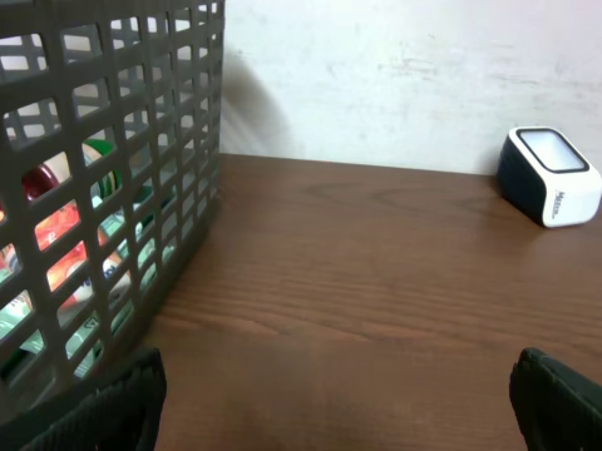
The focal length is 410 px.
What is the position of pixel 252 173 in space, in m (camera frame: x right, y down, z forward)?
(-0.065, -0.071, 0.567)

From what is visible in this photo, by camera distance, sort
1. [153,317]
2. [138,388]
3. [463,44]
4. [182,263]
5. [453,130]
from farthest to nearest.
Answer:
1. [453,130]
2. [463,44]
3. [182,263]
4. [153,317]
5. [138,388]

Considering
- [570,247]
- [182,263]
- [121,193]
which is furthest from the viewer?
[570,247]

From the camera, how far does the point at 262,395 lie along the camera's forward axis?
10.87 inches

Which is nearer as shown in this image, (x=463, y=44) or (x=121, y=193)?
(x=121, y=193)

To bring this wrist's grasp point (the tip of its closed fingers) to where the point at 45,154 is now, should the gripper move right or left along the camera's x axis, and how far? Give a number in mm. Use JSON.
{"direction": "left", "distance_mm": 106}

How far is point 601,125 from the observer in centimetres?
54.3

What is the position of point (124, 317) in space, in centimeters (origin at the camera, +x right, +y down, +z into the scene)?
(-11.4, 6.0, 27.4)

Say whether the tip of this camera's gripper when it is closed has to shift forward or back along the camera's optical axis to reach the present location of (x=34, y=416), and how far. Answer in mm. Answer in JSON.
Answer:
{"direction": "back", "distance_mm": 28}

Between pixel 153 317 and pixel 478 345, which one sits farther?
pixel 153 317

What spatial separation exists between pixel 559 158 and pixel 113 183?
19.40 inches

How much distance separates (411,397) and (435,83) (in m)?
0.427

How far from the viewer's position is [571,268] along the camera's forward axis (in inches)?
15.85

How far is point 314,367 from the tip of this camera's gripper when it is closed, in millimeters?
212

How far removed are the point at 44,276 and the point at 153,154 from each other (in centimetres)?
10.5

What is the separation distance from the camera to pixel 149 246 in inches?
11.47

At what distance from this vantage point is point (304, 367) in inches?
11.62

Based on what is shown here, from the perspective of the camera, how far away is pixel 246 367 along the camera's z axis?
0.295m

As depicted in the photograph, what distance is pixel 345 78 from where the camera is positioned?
55.5 centimetres

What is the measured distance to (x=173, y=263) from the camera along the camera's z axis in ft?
1.136

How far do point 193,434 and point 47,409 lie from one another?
0.209 metres

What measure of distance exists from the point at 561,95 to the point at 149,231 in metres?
0.554

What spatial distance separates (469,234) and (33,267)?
410mm

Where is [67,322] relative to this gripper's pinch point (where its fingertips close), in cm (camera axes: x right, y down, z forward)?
(-11.8, 1.2, 10.8)

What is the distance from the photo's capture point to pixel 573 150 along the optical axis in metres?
0.489

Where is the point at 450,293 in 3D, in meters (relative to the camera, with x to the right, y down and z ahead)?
(0.139, 0.063, 0.366)

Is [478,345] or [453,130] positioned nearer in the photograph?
[478,345]
